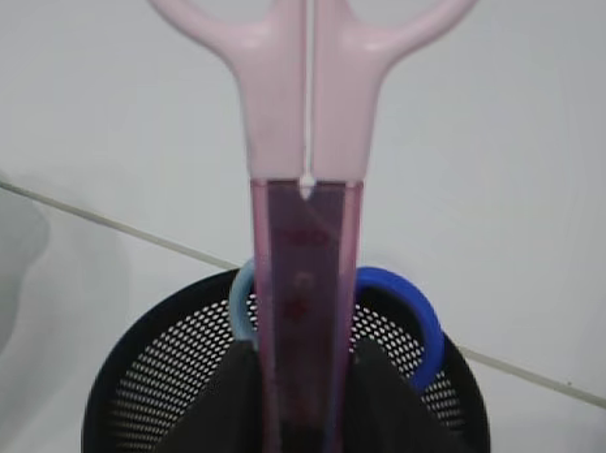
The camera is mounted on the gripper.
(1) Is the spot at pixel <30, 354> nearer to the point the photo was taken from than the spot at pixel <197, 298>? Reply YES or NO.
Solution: NO
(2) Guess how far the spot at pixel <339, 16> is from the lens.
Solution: about 3.7 inches
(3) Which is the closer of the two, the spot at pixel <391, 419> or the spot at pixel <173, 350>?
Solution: the spot at pixel <391, 419>
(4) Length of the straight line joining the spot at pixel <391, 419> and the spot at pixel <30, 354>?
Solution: about 8.7 inches
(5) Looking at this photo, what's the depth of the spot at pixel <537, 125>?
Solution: about 16.6 inches
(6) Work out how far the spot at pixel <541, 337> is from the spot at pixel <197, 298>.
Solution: about 7.3 inches
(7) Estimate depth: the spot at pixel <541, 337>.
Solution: about 11.2 inches
